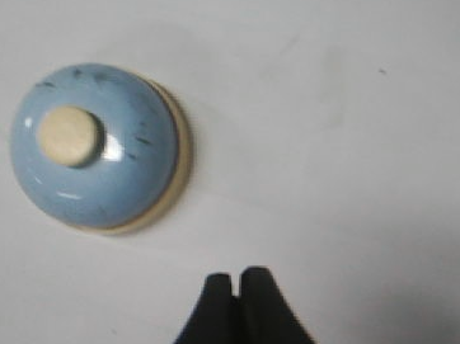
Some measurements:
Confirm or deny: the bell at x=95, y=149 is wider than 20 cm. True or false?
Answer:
false
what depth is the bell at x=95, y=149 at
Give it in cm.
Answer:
21.1
